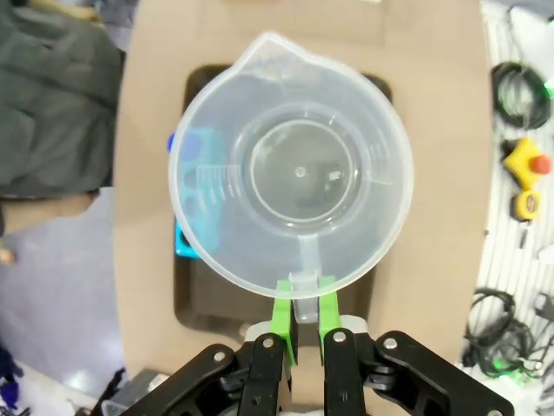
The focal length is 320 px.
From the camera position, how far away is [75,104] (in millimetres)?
419

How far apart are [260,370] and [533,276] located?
0.750 m

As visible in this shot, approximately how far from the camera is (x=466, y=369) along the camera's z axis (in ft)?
1.826

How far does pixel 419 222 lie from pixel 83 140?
21.87 inches

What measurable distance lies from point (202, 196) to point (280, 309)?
57 millimetres

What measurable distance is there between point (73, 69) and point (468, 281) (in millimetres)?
715

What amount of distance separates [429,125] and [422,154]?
0.046m

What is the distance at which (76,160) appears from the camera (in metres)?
0.460

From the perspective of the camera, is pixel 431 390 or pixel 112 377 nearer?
pixel 431 390

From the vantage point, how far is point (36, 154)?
14.74 inches

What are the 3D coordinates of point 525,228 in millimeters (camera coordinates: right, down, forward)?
(535, 42, 531)

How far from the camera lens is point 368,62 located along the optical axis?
1.370 ft

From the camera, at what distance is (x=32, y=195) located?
1.397 feet

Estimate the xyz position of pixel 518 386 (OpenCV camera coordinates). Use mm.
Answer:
(552, 405, 481)

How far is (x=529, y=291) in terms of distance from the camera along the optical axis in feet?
1.790

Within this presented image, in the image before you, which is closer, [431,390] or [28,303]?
[431,390]

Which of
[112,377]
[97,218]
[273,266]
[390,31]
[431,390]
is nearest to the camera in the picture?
[431,390]

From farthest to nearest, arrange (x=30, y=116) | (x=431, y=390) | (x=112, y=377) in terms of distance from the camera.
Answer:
(x=112, y=377) > (x=30, y=116) > (x=431, y=390)

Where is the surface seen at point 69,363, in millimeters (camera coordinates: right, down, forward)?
(-1393, 1029, 1609)

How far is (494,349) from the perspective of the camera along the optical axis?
54.6 cm

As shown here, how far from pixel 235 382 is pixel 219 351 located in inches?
0.47

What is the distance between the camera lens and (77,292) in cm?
153.2

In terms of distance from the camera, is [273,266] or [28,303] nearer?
[273,266]
